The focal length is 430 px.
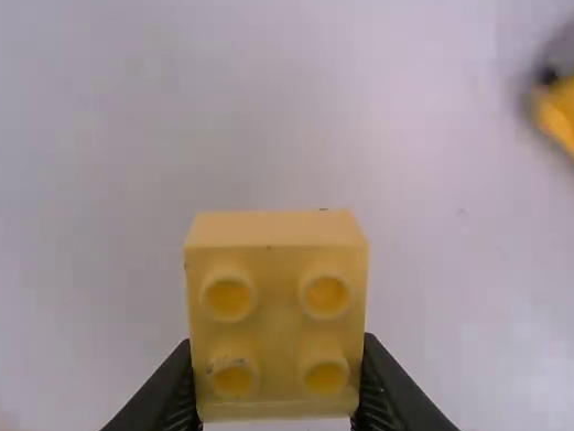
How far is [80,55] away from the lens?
169mm

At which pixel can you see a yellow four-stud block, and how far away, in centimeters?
[278,315], 8.2 centimeters

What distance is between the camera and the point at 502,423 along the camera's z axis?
0.210m

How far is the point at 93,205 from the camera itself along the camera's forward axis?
0.188 m

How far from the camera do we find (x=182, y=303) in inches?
7.86

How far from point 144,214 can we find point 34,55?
7.8cm

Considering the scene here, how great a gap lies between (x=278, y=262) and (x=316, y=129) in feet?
0.342

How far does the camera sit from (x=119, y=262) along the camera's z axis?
7.69 inches

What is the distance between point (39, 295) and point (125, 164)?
0.266 feet

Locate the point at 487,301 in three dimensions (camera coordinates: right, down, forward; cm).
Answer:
(8.8, 3.8, 19.1)

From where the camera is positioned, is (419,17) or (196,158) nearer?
(419,17)

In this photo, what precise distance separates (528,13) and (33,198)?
21.5 cm

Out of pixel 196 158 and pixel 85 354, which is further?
pixel 85 354

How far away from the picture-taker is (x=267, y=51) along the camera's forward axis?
165 millimetres

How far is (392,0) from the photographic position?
15.7 centimetres

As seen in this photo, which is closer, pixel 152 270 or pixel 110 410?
pixel 152 270

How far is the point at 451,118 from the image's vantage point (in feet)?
0.554

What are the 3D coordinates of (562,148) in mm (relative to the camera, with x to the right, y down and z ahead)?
(108, -27, 170)
